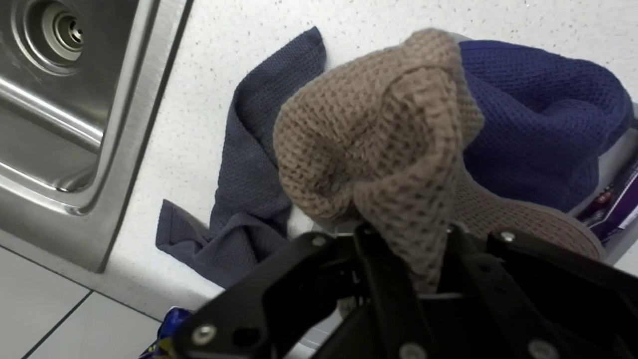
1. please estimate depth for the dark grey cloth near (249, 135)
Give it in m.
Roughly 0.354 m.
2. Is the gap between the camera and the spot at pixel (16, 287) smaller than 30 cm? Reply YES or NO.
NO.
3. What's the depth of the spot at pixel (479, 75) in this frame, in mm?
Roughly 298 mm.
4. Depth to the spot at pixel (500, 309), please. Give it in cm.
Roughly 8.1 cm.
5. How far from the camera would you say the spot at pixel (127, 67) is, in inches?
Roughly 14.9 in.
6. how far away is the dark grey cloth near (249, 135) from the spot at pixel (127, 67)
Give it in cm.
Roughly 15.2 cm.
